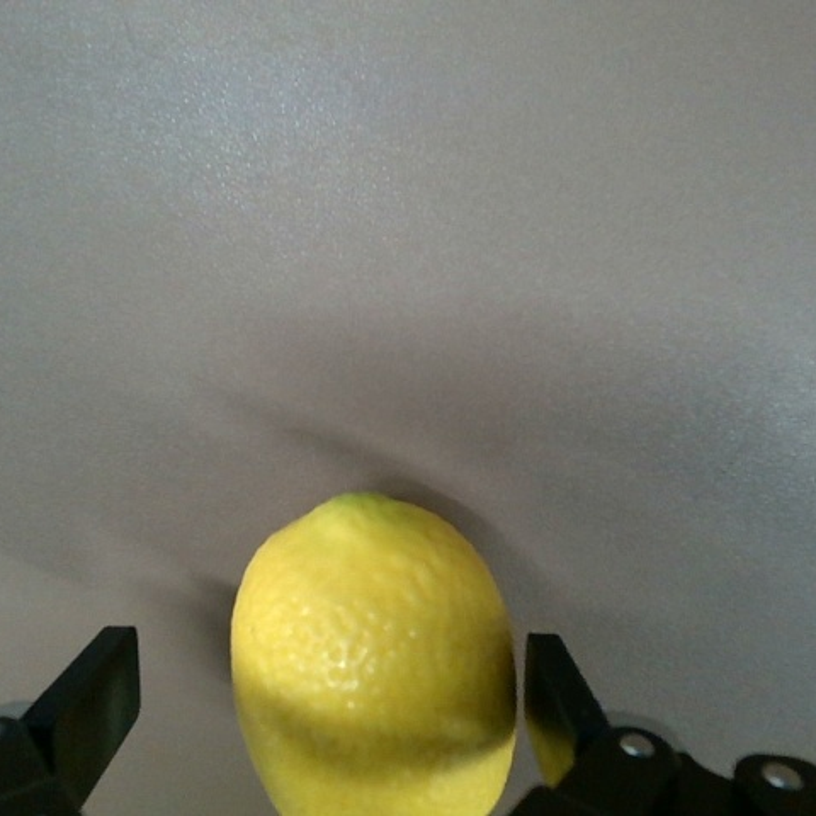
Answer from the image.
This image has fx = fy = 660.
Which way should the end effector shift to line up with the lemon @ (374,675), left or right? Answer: Right.
